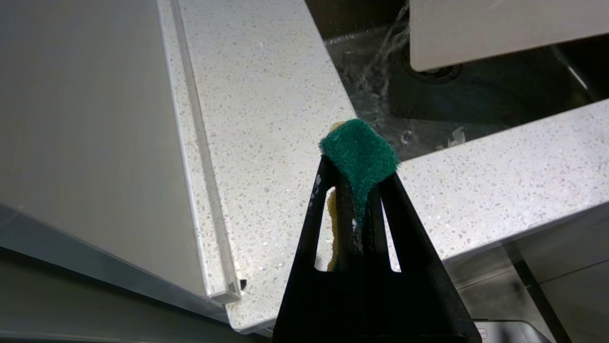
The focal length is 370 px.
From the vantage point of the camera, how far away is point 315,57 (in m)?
0.425

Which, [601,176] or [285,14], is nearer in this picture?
[601,176]

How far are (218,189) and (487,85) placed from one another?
56.2 centimetres

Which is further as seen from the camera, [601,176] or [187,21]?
[187,21]

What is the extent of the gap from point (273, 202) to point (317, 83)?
148 mm

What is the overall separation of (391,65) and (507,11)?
0.288 metres

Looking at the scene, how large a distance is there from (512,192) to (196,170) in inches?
11.57

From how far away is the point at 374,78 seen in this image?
69.4 centimetres

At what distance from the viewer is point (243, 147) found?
370mm

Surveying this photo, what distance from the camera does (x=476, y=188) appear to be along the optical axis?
326mm

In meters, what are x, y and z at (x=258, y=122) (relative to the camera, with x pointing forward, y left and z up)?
(0.384, 0.048, 0.050)

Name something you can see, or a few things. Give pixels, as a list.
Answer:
- yellow sponge backing (360, 154)

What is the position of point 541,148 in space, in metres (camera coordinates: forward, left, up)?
(0.342, -0.229, 0.023)

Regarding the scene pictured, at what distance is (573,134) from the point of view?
34.6 centimetres

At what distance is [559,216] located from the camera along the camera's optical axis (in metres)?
0.309

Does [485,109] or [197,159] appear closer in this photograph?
[197,159]

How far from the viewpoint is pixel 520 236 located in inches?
12.21

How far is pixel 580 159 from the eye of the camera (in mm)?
333
